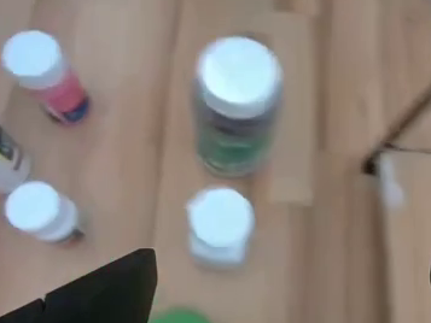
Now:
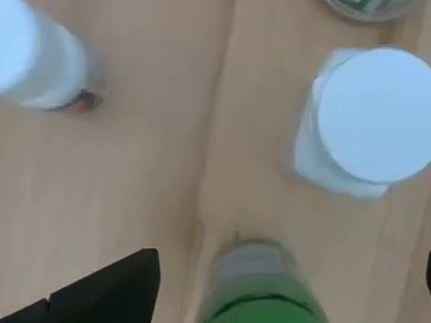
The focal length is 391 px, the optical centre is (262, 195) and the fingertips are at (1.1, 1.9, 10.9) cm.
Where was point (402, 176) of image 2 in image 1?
[235, 242]
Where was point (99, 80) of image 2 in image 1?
[84, 223]
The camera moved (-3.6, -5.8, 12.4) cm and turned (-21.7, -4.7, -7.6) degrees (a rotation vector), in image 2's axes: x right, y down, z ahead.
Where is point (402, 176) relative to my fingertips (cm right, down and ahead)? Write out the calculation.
Same point in image 1: (235, 242)
Lens distortion: small
Without the rotation = (235, 242) rotated by (21.7, 4.7, 7.6) degrees = (271, 90)
Disparity in x = 271 - 402 = -131 px
Pixels from centre = 271 - 262 = 9 px
Depth = (focal length · move right - pixels from centre · move ahead) / disparity = (391 · (-3.6) - 9 · 12.4) / (-131) = (-1407.6 - 111.6) / (-131) = -1519.2 / (-131) = 11.6 cm
Right of the camera = (x - centre x) · depth / focal length = (402 - 262) · 11.6 / 391 = 4.2 cm
Down from the camera = (y - centre y) · depth / focal length = (176 - 195) · 11.6 / 391 = -0.6 cm
Offset = (right, down, depth) - fingertips = (4.2, -0.6, 11.6) - (1.1, 1.9, 10.9) = (3.1, -2.5, 0.7) cm
Between the fingers? no
